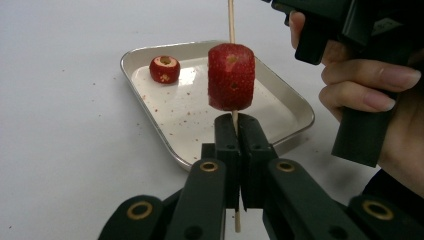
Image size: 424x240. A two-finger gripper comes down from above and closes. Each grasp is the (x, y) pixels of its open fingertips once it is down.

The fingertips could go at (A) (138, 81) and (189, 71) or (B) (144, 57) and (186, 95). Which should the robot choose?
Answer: A

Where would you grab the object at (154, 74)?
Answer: [[142, 81], [183, 69]]

